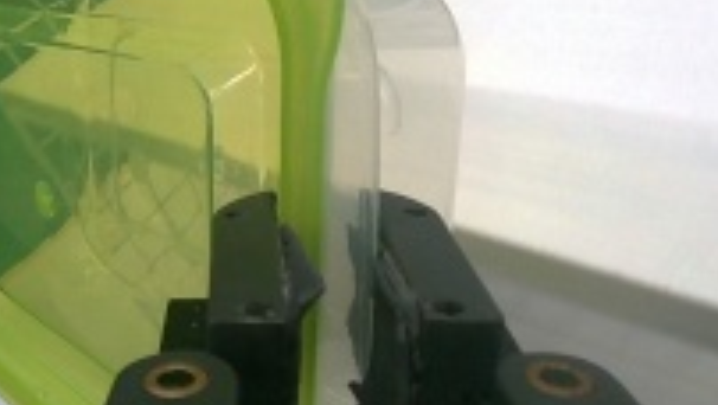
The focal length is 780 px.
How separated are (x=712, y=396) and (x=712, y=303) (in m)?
0.049

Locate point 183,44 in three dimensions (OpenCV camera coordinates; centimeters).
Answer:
(-3.7, -3.4, 16.1)

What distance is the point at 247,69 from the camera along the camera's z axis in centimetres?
15.3

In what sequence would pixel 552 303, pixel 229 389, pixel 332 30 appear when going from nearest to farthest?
1. pixel 229 389
2. pixel 332 30
3. pixel 552 303

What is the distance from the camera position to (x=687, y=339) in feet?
1.218

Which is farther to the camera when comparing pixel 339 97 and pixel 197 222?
pixel 197 222

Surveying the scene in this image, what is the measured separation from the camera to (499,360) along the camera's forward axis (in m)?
0.075

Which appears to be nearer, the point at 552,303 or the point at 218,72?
the point at 218,72

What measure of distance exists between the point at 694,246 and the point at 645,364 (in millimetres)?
72

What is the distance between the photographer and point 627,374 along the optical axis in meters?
0.364

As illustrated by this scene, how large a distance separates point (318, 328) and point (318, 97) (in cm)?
2.9

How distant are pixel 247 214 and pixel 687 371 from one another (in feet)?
1.022

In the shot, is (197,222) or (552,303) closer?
(197,222)

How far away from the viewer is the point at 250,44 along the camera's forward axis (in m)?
0.150

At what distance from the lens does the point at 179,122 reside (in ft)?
0.546

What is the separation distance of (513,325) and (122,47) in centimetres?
28.3

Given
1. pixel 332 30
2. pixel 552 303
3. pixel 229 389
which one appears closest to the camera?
pixel 229 389

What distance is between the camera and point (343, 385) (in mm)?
100

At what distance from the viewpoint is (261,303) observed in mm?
77

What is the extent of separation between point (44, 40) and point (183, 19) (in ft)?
0.137

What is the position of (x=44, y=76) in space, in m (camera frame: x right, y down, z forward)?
(-0.076, -0.031, 0.179)

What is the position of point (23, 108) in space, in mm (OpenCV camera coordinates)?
(-84, -24, 185)

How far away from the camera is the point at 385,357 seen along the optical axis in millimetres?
85
